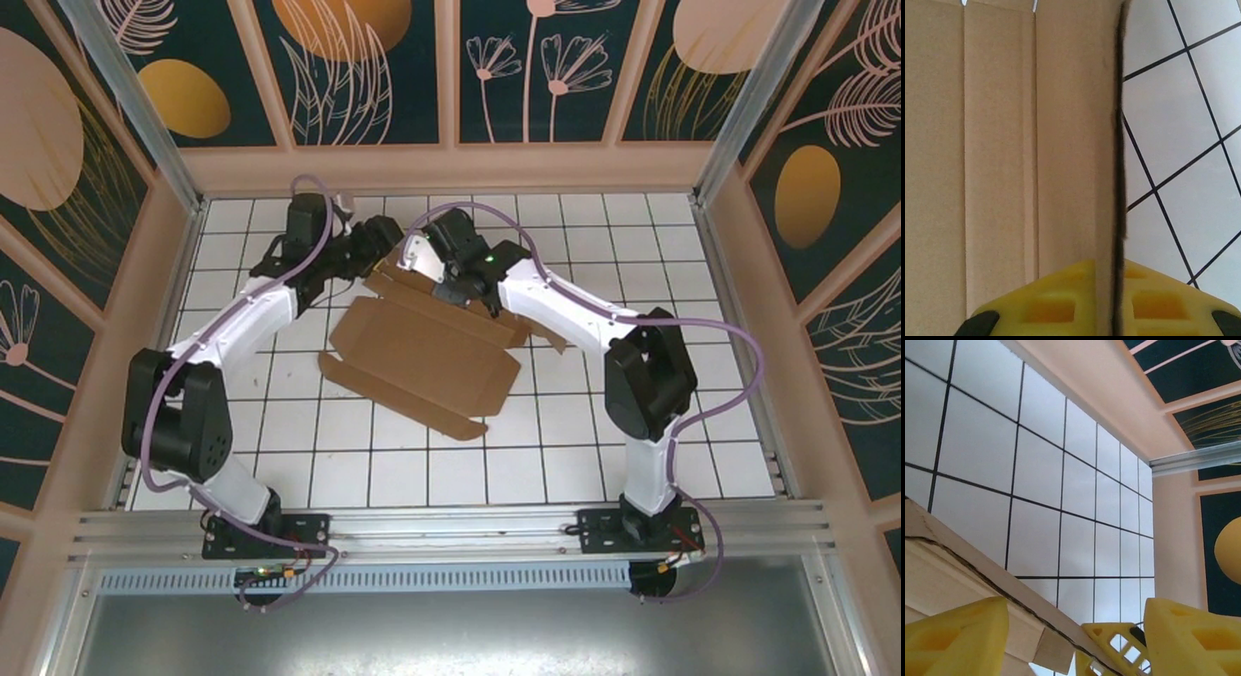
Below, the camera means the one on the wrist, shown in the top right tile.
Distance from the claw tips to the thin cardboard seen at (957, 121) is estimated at 0.16 m.
